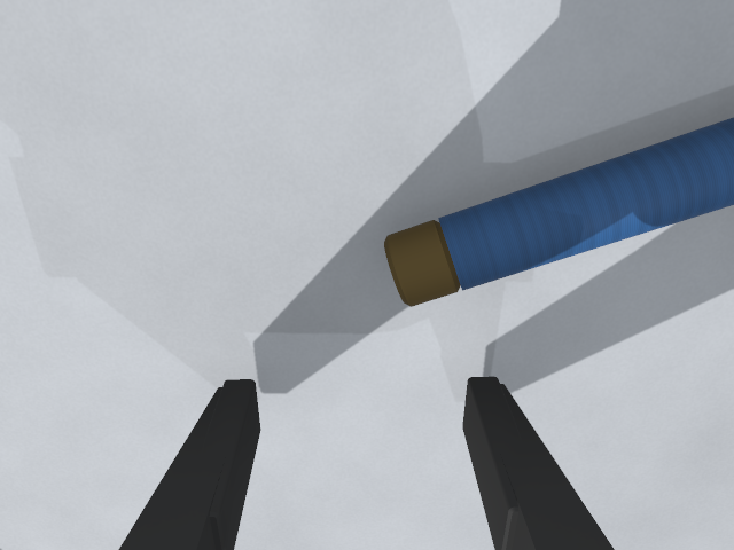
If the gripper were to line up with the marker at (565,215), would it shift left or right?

right

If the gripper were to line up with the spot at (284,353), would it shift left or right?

left

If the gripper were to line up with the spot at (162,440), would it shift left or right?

left

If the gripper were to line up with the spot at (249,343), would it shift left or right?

left

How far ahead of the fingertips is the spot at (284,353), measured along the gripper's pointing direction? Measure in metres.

0.007 m

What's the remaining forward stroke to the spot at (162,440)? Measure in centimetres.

0.9 cm

